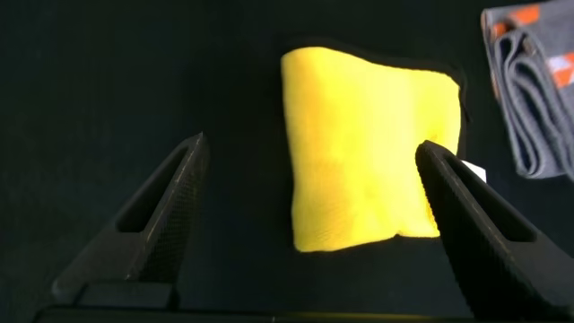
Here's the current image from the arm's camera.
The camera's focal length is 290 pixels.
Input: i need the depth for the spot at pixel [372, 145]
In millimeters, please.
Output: 198
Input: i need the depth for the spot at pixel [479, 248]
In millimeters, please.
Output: 78
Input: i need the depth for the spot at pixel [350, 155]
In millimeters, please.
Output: 194
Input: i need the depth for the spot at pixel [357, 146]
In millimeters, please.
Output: 195
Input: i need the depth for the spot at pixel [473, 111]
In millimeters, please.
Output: 301
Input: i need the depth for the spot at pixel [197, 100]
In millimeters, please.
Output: 219
